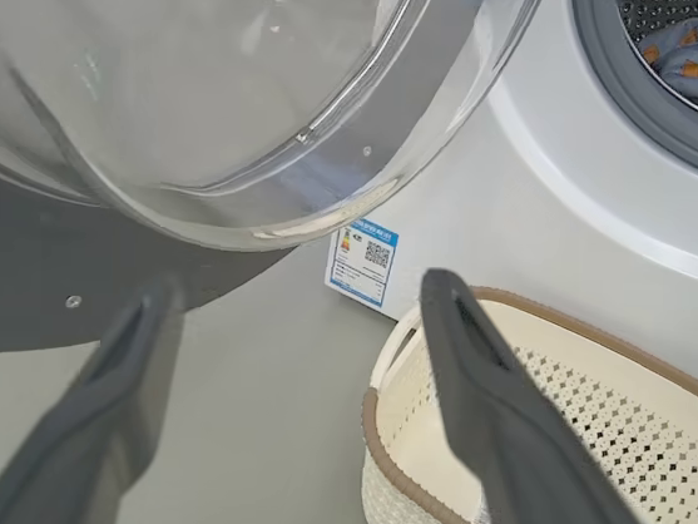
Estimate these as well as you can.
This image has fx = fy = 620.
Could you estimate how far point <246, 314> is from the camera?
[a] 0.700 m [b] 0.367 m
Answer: [a]
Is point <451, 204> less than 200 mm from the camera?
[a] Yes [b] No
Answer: [b]
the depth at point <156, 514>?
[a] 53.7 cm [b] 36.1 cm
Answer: [a]
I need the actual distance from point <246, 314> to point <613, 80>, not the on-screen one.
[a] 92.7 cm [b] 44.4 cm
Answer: [b]
